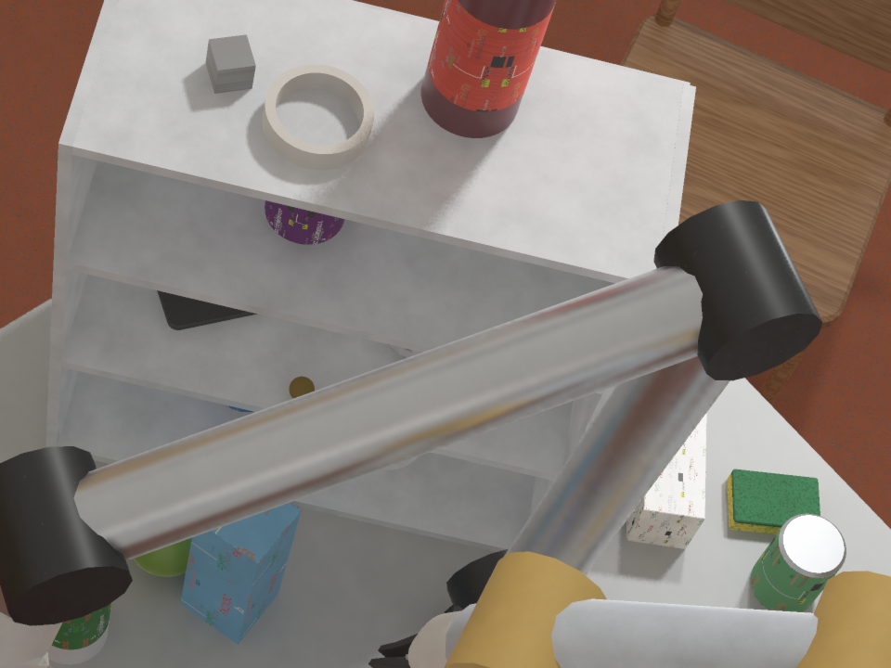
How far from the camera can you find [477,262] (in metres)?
2.07

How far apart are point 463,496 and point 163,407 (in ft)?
1.10

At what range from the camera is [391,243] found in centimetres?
206.1

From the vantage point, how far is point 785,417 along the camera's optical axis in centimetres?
356.7

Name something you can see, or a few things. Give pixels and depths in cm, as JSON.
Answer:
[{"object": "box", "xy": [238, 570], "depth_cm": 210.3}, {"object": "block", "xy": [230, 64], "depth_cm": 186.1}]

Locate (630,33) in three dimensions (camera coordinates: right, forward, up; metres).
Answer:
(0.332, 3.915, 0.538)

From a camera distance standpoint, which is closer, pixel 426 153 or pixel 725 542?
pixel 426 153

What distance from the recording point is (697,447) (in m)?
2.36

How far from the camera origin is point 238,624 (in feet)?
7.22

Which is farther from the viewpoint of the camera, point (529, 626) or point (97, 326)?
point (97, 326)

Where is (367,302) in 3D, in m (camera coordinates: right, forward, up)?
(-0.073, 2.023, 0.029)

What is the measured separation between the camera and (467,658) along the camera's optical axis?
5.166 feet

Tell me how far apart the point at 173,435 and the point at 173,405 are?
0.04 metres

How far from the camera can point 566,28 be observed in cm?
389.6

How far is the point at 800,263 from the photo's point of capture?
10.352 feet

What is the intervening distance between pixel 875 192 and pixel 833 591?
179.2 centimetres

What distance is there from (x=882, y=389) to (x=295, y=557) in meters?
1.60

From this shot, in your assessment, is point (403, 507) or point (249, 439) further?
point (403, 507)
